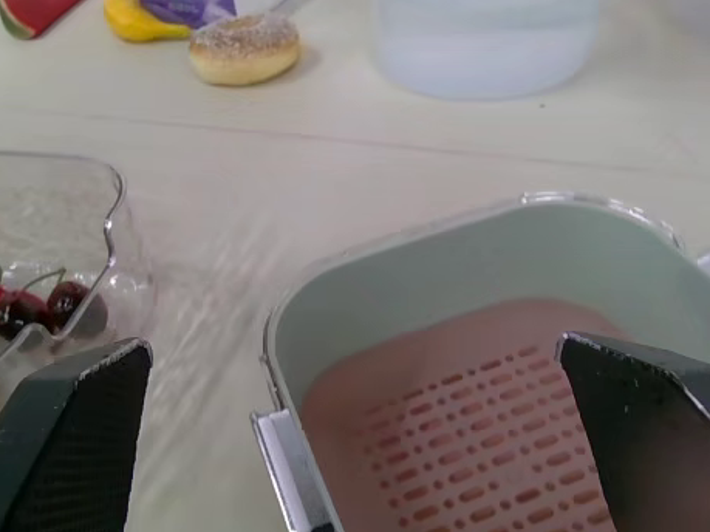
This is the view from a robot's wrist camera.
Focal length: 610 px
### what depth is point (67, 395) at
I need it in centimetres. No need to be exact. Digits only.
7

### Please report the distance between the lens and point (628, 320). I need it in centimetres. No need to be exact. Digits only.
23

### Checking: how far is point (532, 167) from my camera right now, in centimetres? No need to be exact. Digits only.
38

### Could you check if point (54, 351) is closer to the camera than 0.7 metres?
Yes.

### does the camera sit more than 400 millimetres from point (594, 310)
No.

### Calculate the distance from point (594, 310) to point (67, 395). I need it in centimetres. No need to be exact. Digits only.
22

